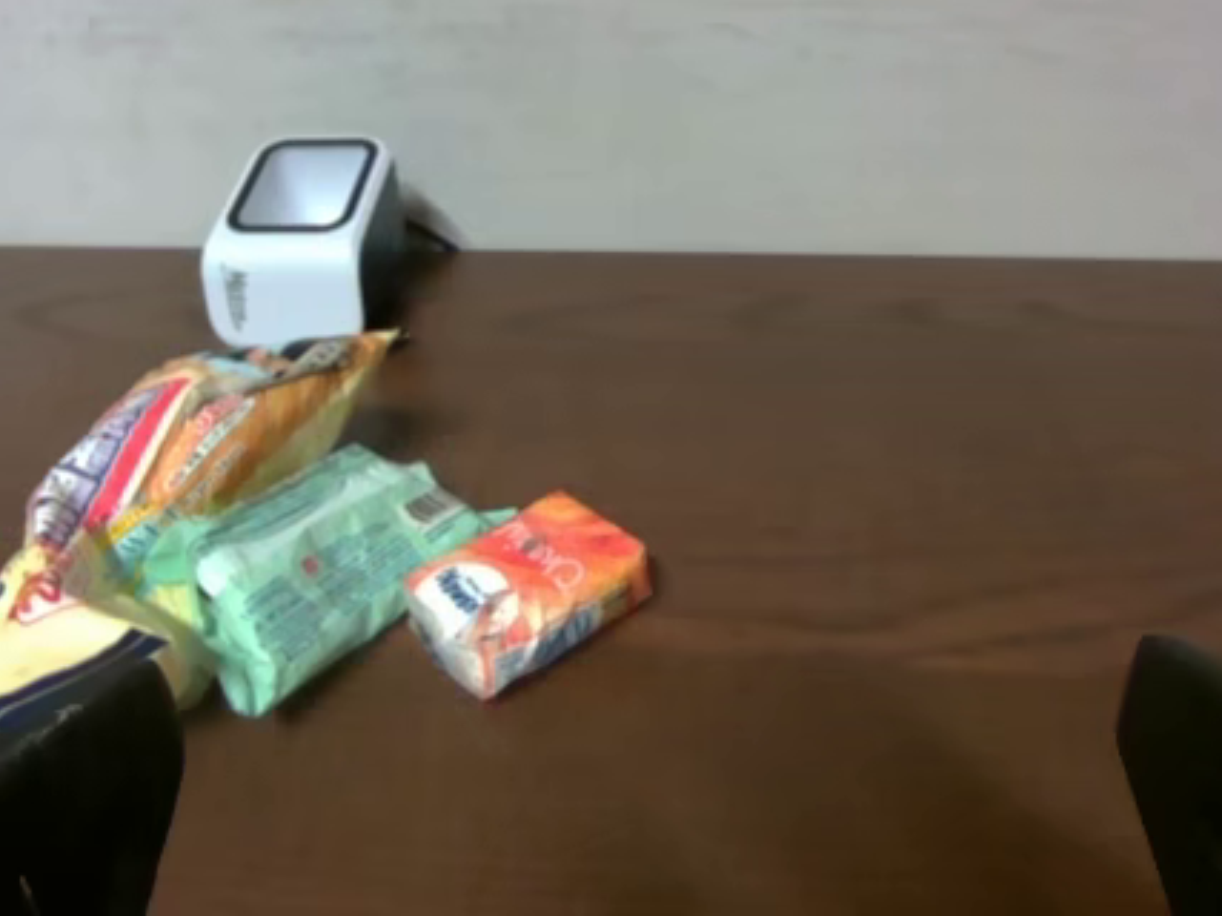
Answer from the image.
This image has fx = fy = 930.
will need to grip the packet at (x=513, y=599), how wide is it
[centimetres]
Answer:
Just about 4.9 centimetres.
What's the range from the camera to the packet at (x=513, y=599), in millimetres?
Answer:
Estimated at 300 millimetres.
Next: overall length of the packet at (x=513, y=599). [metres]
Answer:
That's around 0.076 metres.
